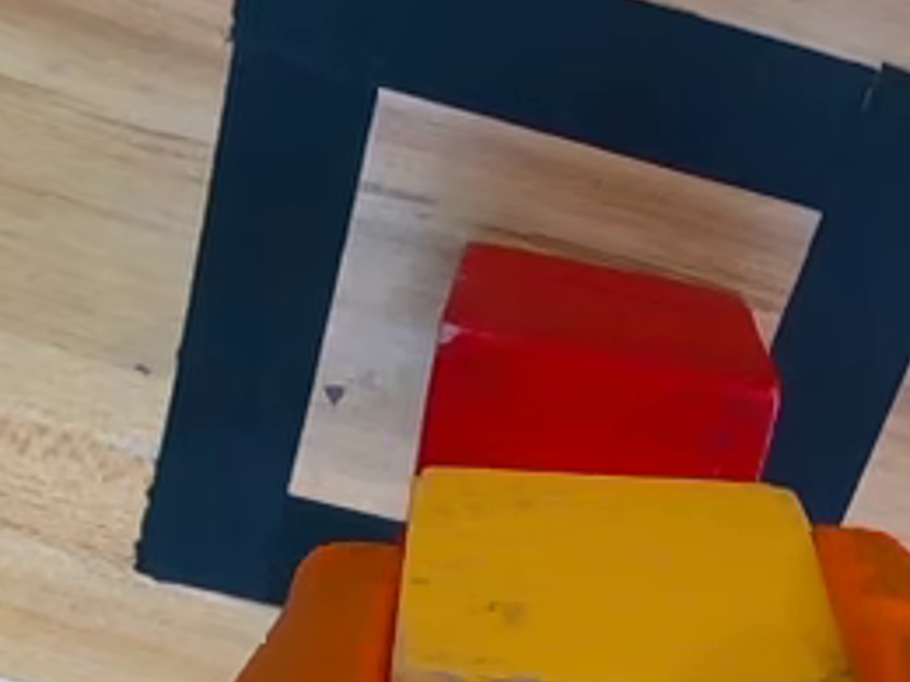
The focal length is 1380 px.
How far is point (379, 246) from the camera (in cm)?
19.2
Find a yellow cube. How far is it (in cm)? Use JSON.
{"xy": [621, 669], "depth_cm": 11.9}
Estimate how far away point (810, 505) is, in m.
0.207
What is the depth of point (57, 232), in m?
0.192
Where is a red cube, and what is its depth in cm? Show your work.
Location: (582, 368)
Endpoints: (439, 355), (772, 368)
Size in the image = √((772 - 439)² + (368 - 355)²) = 333 px
Physical size ≈ 4.0 cm
Distance from the camera = focal length · physical size / size in the image = 1380 · 4.0 / 333 = 16.6 cm
